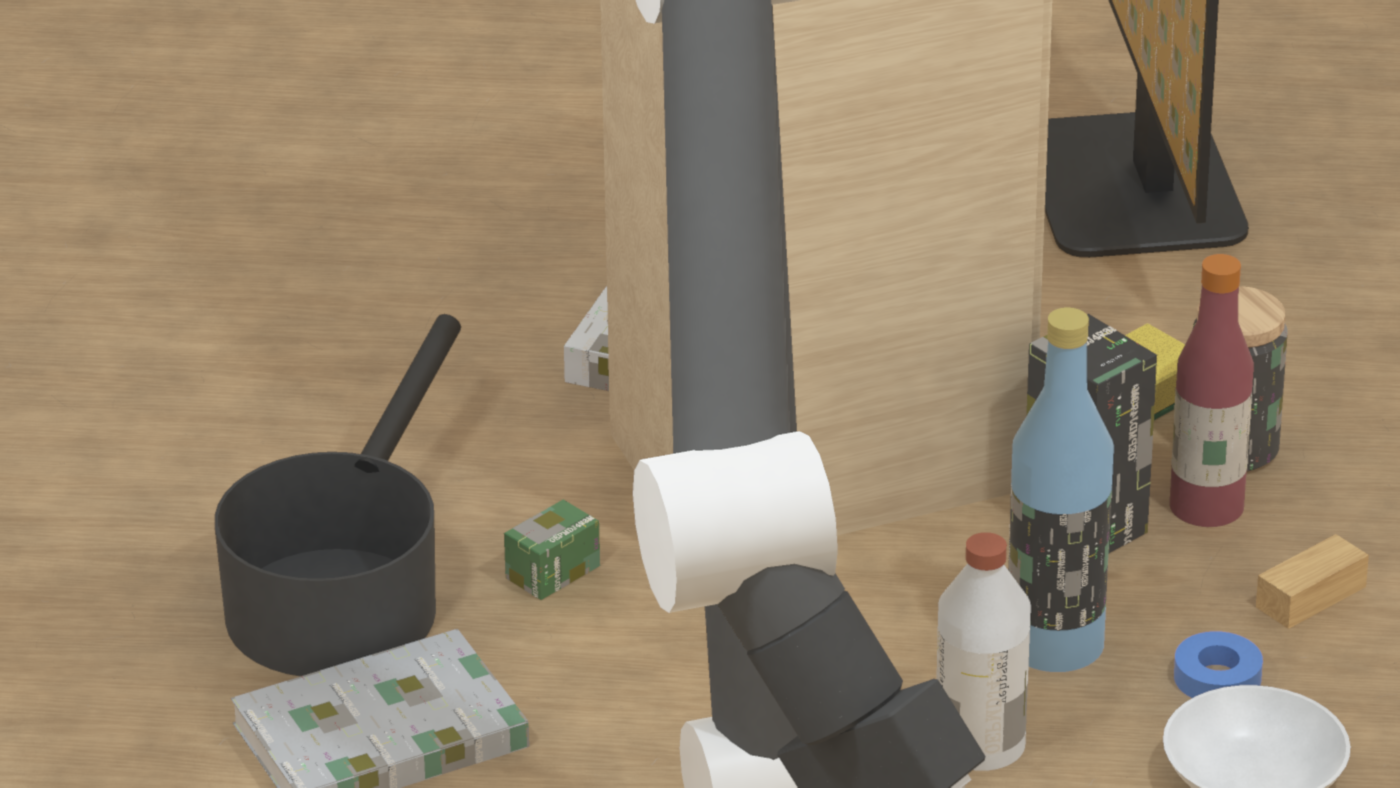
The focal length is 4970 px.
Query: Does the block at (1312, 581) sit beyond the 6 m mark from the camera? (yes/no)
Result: No
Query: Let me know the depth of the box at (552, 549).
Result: 3.88 m
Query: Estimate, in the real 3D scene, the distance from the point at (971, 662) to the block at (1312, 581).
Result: 0.34 m
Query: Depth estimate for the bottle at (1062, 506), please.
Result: 3.73 m
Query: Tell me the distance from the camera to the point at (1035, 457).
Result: 3.72 m
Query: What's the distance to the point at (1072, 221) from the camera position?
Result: 4.33 m
